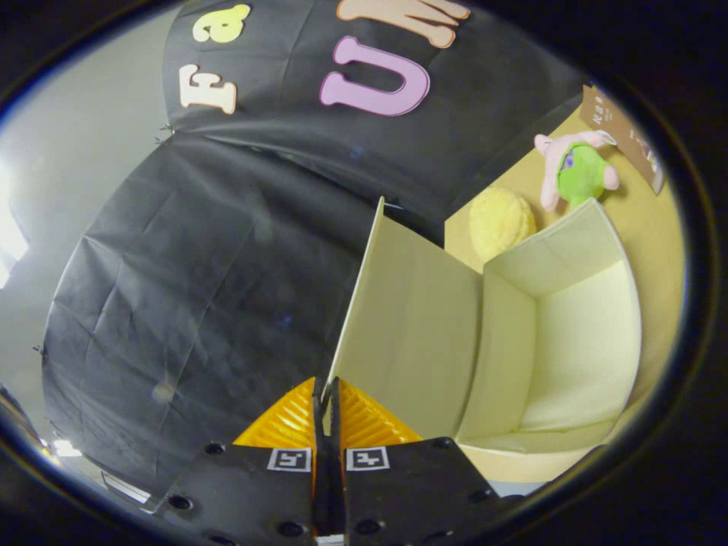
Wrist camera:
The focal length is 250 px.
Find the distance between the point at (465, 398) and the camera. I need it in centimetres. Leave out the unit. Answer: 20.8
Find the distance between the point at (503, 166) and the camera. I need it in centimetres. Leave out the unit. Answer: 64.2
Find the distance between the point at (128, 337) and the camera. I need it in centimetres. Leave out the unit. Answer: 45.2
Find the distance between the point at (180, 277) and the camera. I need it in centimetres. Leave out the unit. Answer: 57.9
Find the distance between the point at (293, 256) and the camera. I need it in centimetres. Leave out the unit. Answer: 72.5
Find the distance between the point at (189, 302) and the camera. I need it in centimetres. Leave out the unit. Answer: 56.5
